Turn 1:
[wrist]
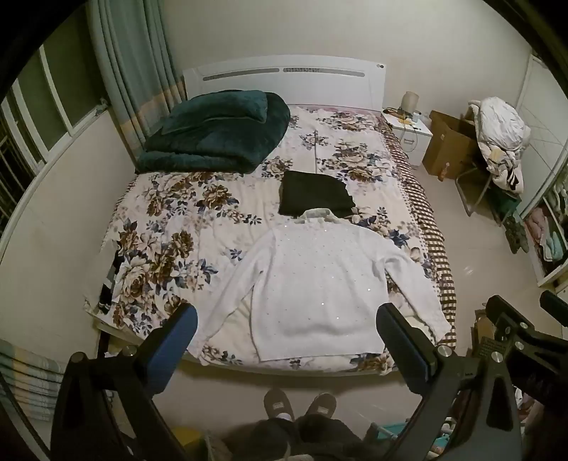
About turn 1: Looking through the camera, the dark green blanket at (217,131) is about 106.5 cm away.
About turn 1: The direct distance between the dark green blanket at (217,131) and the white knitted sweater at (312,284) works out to 95.6 cm.
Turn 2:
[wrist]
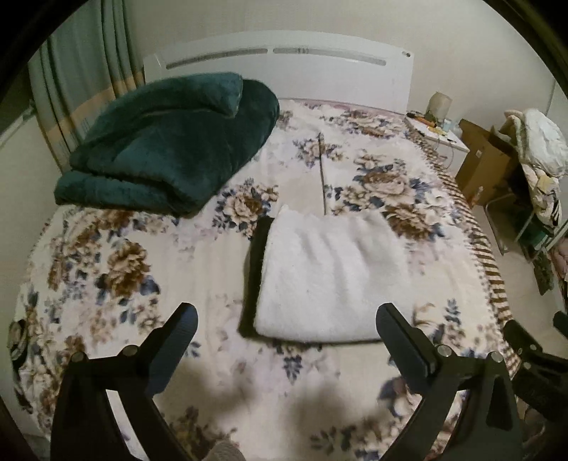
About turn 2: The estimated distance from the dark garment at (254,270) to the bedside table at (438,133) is 142.2 cm.
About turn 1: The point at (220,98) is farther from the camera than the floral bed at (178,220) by 21.8 cm.
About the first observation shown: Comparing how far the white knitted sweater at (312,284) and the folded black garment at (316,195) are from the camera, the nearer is the white knitted sweater.
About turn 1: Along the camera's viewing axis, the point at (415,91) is 137.9 cm out.
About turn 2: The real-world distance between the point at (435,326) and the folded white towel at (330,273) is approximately 26.8 cm.
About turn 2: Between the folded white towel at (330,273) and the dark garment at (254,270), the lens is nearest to the folded white towel.
